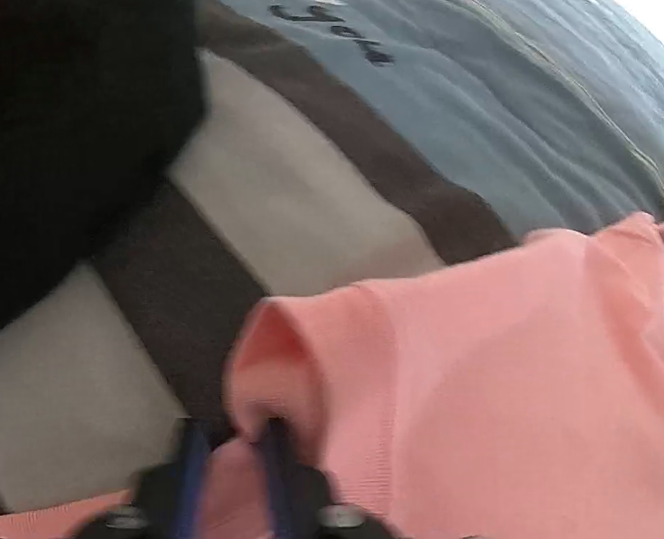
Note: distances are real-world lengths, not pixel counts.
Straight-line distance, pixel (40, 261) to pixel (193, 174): 7cm.
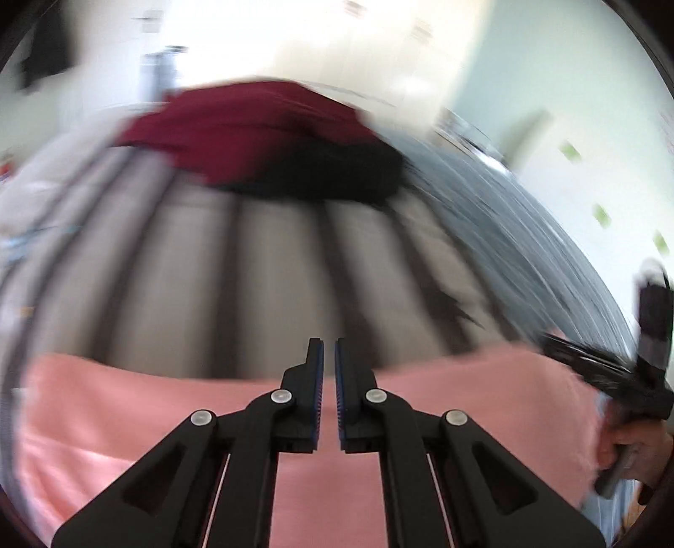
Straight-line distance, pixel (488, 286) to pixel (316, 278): 23cm.
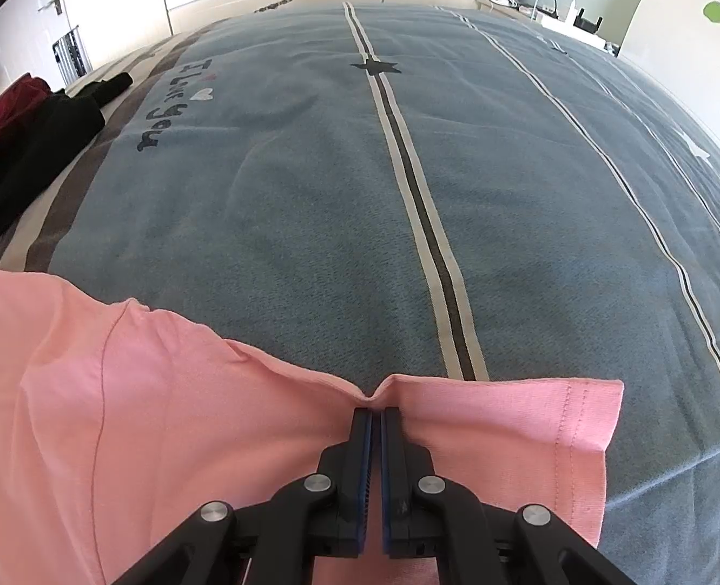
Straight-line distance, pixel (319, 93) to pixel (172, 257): 18cm.
